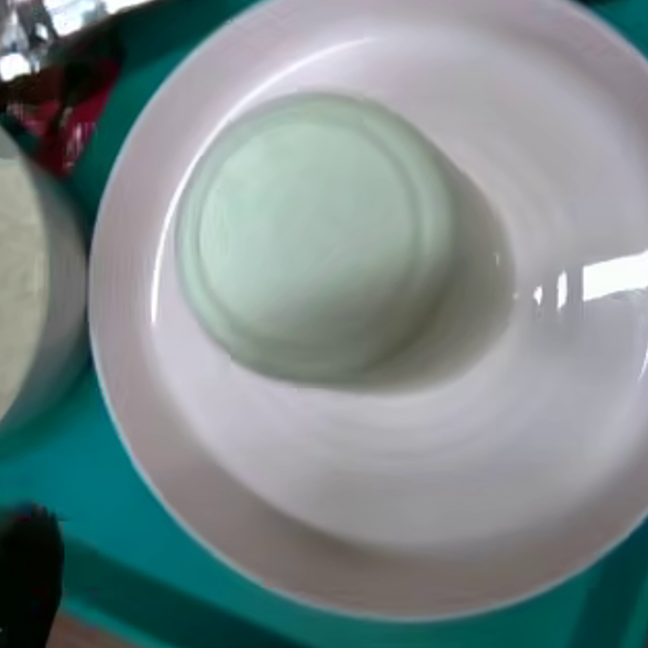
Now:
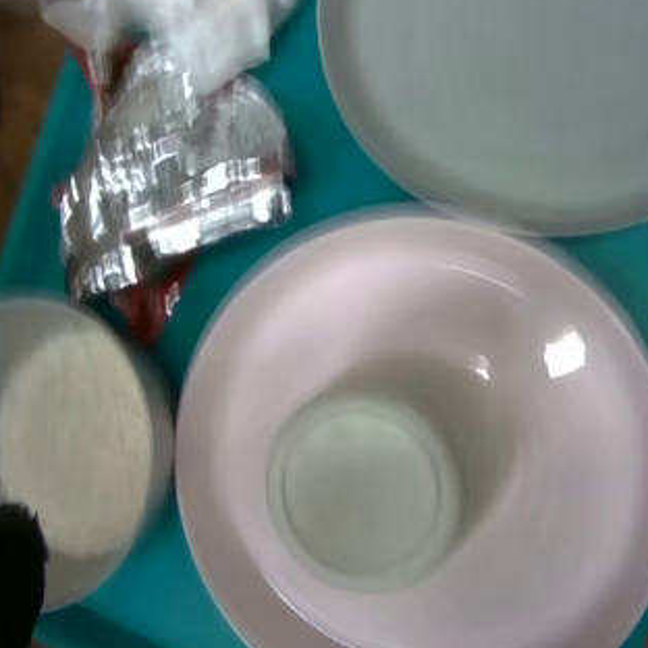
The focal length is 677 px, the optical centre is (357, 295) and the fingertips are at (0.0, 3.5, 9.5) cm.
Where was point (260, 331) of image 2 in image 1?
[198, 131]
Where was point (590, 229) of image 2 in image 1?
out of view
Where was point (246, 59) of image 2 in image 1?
out of view
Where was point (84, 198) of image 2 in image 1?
out of view
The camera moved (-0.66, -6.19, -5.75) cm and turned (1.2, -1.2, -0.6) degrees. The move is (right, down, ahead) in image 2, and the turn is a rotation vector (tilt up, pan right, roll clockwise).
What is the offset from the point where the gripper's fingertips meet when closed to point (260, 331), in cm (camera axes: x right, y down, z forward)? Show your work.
Same point in image 1: (198, 131)
Lens distortion: small
With the camera's turn undone = (198, 131) rotated by (-1.2, 1.2, 0.6) degrees = (215, 145)
Disparity in y = 145 - 331 = -186 px
Pixels from centre = 145 - 295 = -150 px
Depth = (focal length × move down - pixels from centre × move ahead) / disparity = (677 × (-6.19) - (-150) × (-5.75)) / (-186) = (-4190.63 - 862.5) / (-186) = -5053.13 / (-186) = 27.2 cm
Right of the camera = (x - centre x) × depth / focal length = (260 - 357) × 27.2 / 677 = -3.9 cm
Down from the camera = (y - centre y) × depth / focal length = (331 - 295) × 27.2 / 677 = 1.4 cm
Offset = (right, down, depth) - fingertips = (-3.9, 1.4, 27.2) - (0.0, 3.5, 9.5) = (-3.9, -2.1, 17.7) cm
Between the fingers? no
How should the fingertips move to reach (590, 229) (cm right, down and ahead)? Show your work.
Same point in image 1: out of view, so can't triangulate
Depth by eye ≈ 24.6 cm
Right of the camera = (x - centre x) × depth / focal length = (590 - 357) × 24.6 / 677 = 8.5 cm
Down from the camera = (y - centre y) × depth / focal length = (229 - 295) × 24.6 / 677 = -2.4 cm
Offset = (right, down, depth) - fingertips = (8.5, -2.4, 24.6) - (0.0, 3.5, 9.5) = (8.5, -5.9, 15.1) cm
Between the fingers? no
